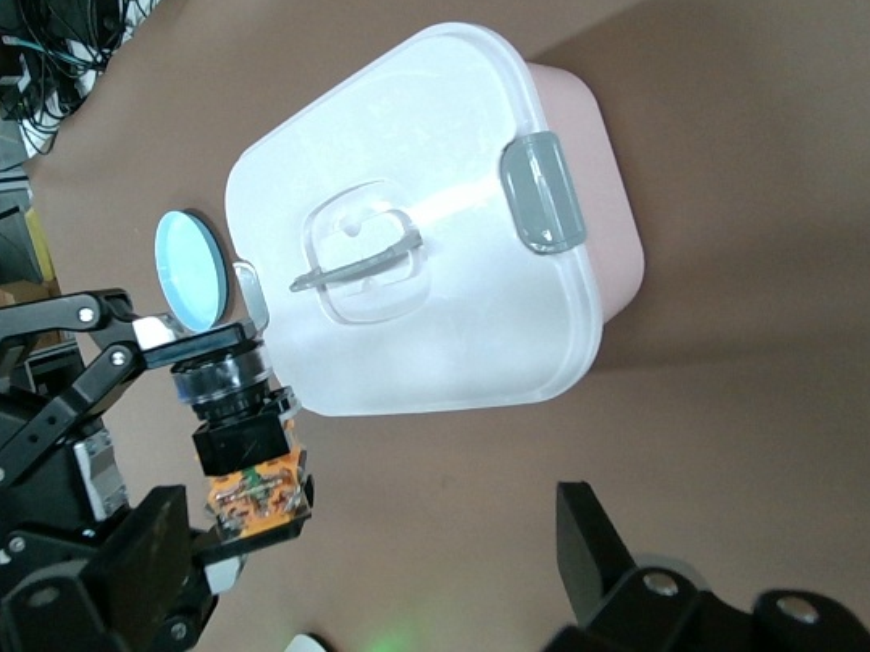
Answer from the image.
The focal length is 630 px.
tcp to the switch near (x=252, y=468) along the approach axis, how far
6.2 cm

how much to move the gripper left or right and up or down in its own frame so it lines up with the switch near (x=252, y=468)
Left: 4.7 cm, then down: 2.1 cm

